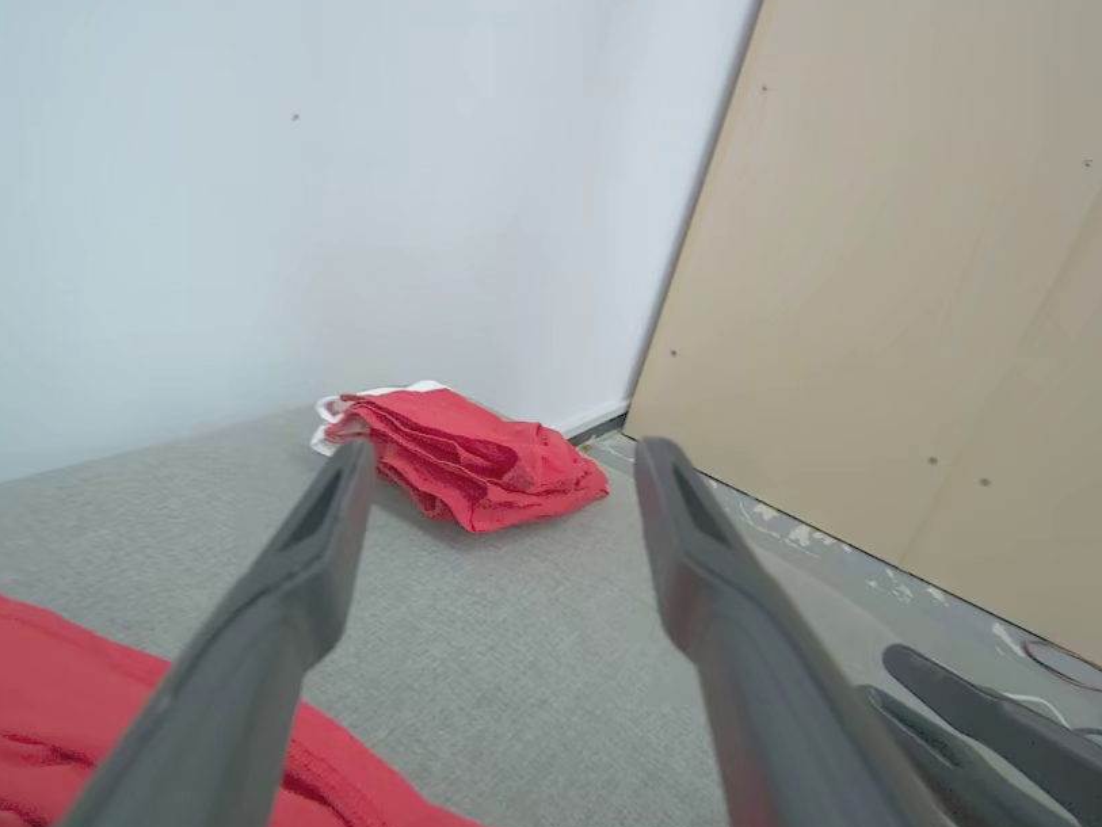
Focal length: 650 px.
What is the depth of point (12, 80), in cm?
39.8
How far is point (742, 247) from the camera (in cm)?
132.4
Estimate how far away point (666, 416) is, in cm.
149.7
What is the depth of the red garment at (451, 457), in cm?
41.5
